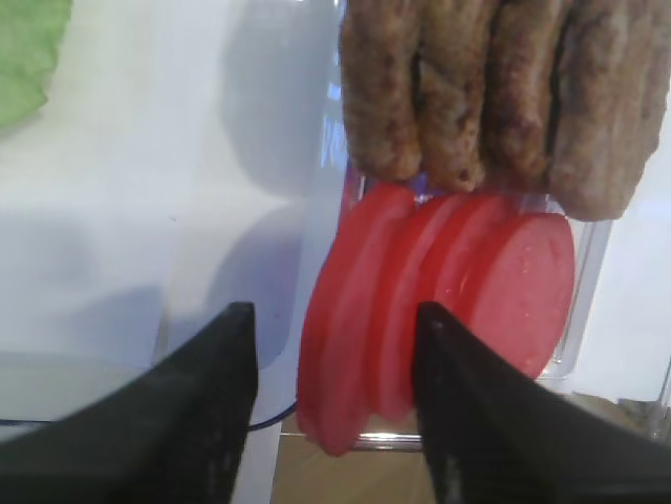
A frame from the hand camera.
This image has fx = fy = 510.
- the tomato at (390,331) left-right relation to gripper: right
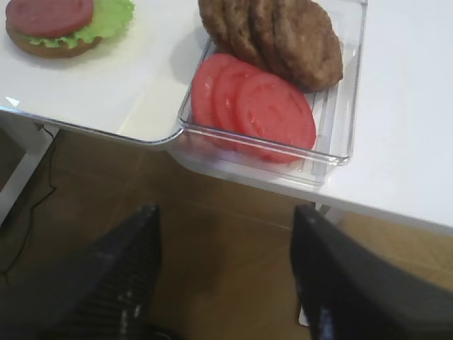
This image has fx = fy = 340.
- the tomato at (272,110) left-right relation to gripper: right
